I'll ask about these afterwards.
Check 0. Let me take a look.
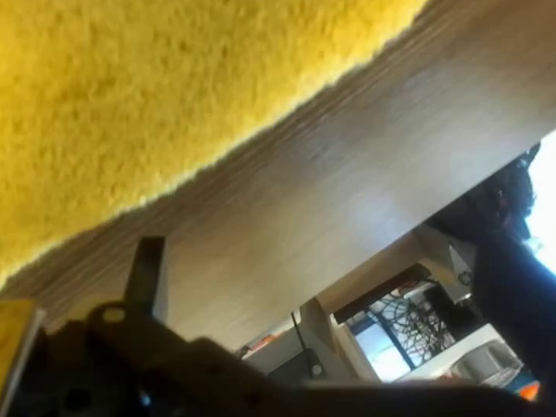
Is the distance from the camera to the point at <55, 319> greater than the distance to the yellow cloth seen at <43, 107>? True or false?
True.
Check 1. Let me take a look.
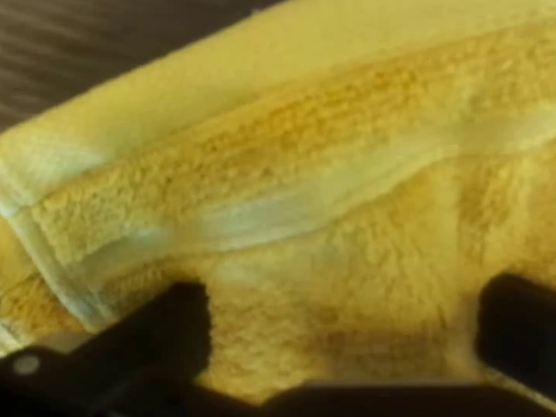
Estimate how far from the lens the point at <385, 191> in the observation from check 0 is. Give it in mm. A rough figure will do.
262 millimetres.
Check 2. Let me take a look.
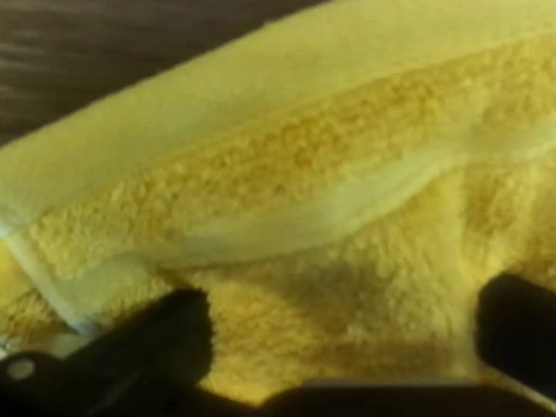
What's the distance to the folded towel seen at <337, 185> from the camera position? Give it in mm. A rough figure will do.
121 millimetres.
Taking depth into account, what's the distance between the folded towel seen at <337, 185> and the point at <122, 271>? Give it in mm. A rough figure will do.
51 millimetres.
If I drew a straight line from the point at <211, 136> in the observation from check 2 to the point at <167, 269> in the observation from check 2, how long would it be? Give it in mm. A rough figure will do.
32 millimetres.
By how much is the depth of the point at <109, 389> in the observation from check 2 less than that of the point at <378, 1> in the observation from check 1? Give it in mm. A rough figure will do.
24 millimetres.
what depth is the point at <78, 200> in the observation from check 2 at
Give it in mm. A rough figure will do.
116 millimetres.
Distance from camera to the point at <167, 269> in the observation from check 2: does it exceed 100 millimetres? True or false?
True.
